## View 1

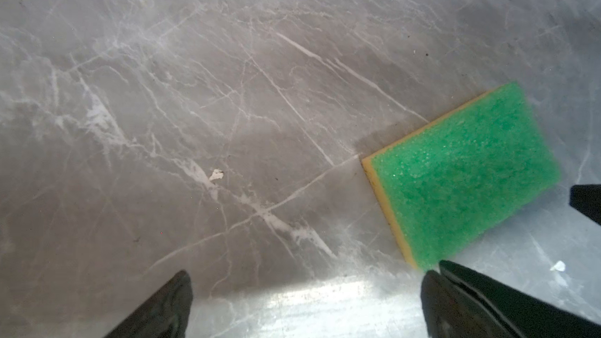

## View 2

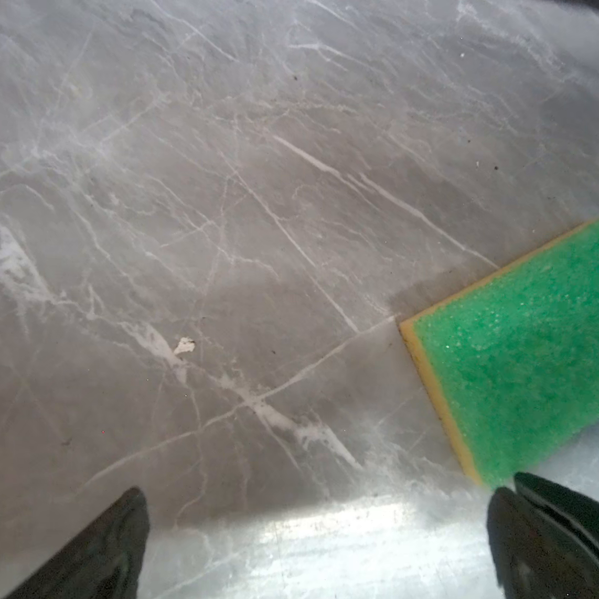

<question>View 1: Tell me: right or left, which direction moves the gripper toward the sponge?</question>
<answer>right</answer>
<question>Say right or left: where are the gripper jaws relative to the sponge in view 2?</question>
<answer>left</answer>
